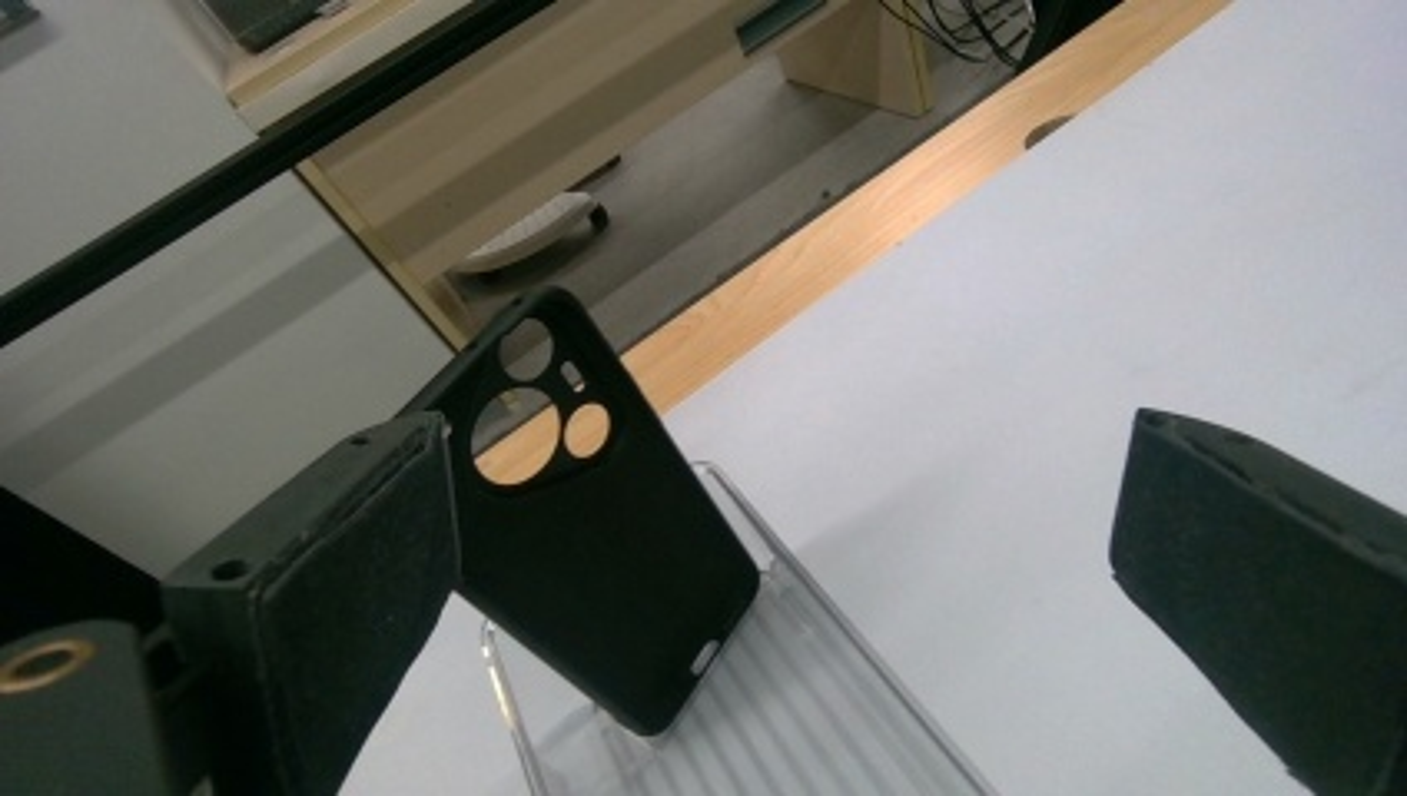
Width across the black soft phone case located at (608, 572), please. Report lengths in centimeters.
8.1 cm.
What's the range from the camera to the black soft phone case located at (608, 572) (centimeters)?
23.6 cm.
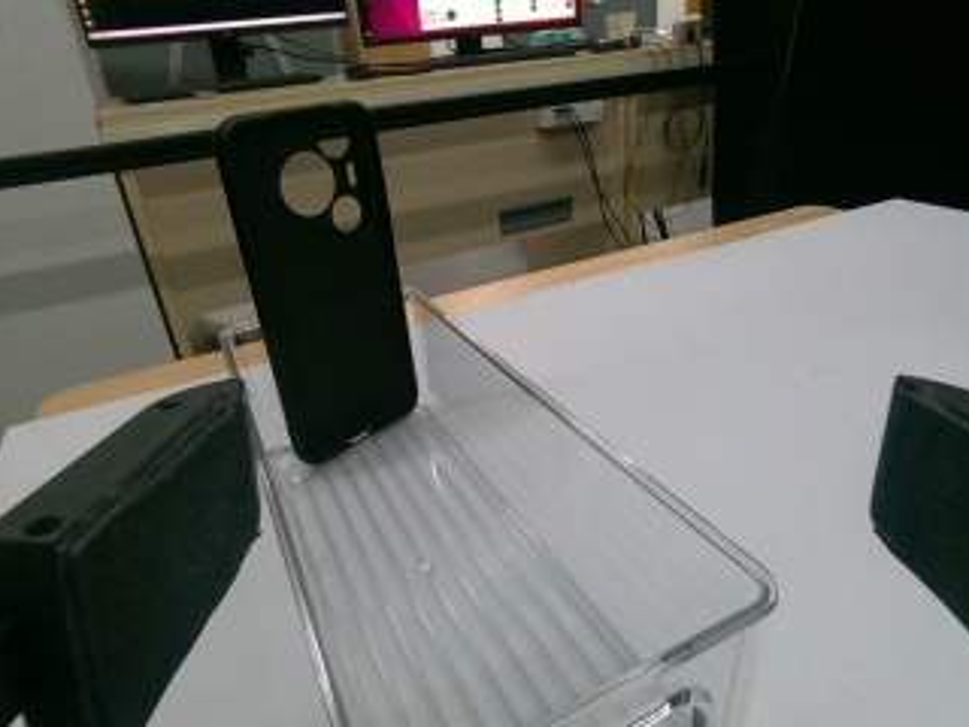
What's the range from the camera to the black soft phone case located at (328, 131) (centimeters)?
29.8 cm.
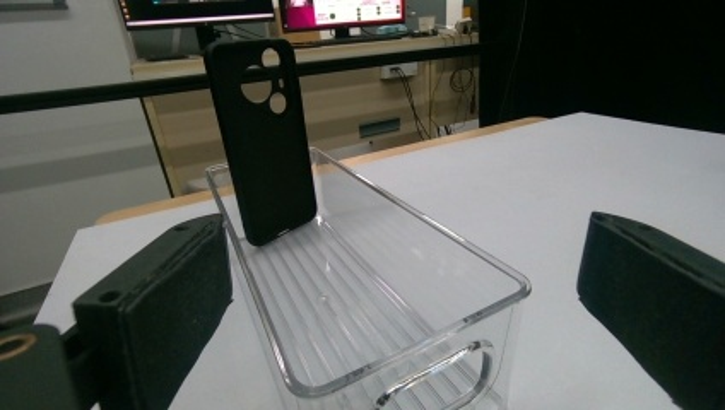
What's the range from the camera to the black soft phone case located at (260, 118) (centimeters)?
30.2 cm.
